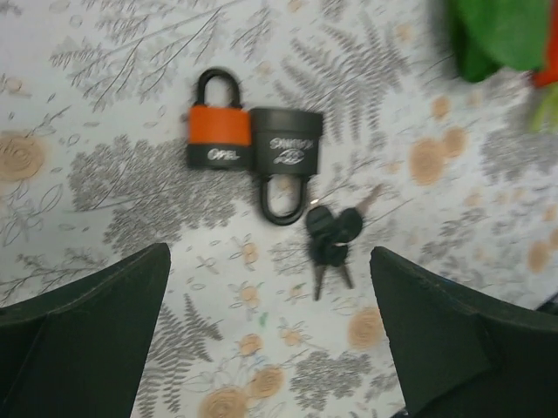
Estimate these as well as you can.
Measure the straight-line distance from pixel (104, 43) to the black padlock near (286, 152). Answer in cm. About 14.0 cm
The black padlock near (286, 152) — depth? Answer in cm. About 24.8 cm
Depth reading at the orange-bodied padlock near (218, 131)? Answer in cm. About 23.1 cm
Any idea how far pixel (285, 165) is from the orange-bodied padlock near (218, 131)? Answer in cm. About 5.4 cm
Say the depth of pixel (457, 205). Answer in cm. About 35.5 cm
